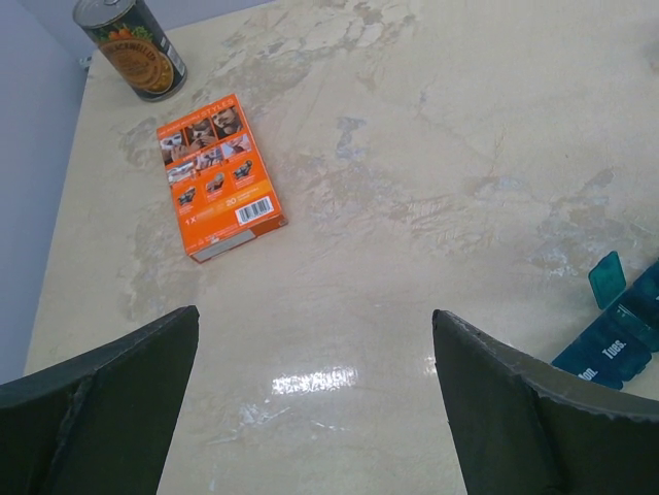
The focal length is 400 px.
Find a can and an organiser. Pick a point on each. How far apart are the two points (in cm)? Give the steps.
Can: at (132, 46), depth: about 44.0 cm
Organiser: at (619, 330), depth: about 27.9 cm
Difference across the image: about 51.0 cm
Depth difference = 44.0 - 27.9 = 16.1 cm
Straight-line distance = sqrt(difference across the image^2 + depth difference^2) = sqrt(51.0^2 + 16.1^2) = 53.5 cm
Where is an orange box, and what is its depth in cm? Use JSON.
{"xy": [217, 175], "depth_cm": 40.5}
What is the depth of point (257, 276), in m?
0.378
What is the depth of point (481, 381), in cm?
9.9
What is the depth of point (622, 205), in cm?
33.8
